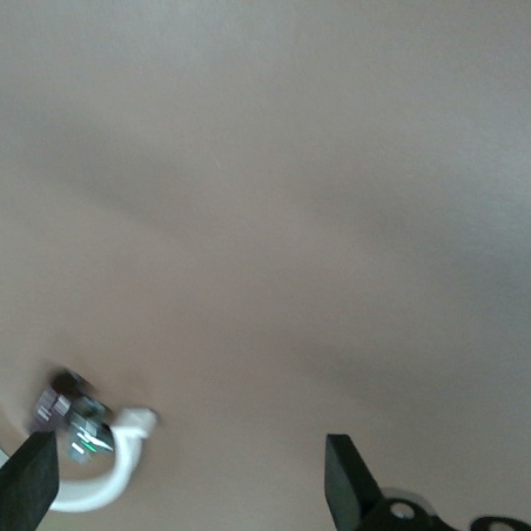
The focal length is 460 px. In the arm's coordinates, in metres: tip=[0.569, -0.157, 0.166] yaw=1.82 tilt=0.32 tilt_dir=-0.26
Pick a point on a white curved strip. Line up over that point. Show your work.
White curved strip: pixel (79, 496)
Where the gripper would land: (243, 289)
Error right in the image ~ -0.148 m
Error up in the image ~ -0.204 m
Image right, in the arm's axes = (cos(yaw), sin(yaw)) = (cos(1.82), sin(1.82)) = (-0.247, 0.969)
Image up, in the arm's axes = (-sin(yaw), cos(yaw)) = (-0.969, -0.247)
Move = error right * image right + error up * image up = -0.148 * (-0.247, 0.969) + (-0.204) * (-0.969, -0.247) = (0.234, -0.093) m
Goal = tip + move = (0.569, -0.157) + (0.234, -0.093) = (0.803, -0.250) m
Length of the move = sqrt(0.234**2 + (-0.093)**2) = 0.252 m
Lined up before moving (within 0.02 m)? 0.252 >= 0.02, so no
